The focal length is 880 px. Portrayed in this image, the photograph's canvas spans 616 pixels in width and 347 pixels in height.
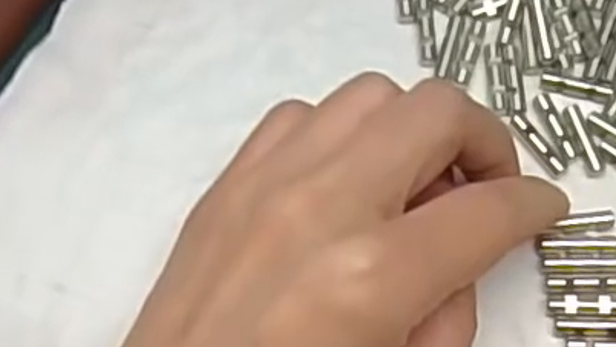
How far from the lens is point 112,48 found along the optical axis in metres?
0.255

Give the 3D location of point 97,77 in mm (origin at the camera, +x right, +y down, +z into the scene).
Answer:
(-56, -26, 252)

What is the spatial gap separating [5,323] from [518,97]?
141mm

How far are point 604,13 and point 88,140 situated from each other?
0.145 meters

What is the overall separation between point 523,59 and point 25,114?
0.444ft

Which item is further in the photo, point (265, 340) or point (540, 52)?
point (540, 52)

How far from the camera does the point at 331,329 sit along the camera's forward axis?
16.1 cm

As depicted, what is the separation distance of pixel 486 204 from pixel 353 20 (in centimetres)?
8.9

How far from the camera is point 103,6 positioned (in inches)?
10.21

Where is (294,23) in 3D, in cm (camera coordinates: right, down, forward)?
(-0.3, -4.2, 25.1)

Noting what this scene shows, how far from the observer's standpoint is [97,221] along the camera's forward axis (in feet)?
0.787

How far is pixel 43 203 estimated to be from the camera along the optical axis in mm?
243

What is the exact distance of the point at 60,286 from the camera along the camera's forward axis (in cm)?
23.5

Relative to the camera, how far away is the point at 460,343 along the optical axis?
0.193 m

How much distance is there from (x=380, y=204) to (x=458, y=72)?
7.2 centimetres

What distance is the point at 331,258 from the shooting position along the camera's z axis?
0.534 feet

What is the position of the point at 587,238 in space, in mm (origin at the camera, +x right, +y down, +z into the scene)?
(72, 17, 218)

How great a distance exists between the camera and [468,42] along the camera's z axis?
0.239m
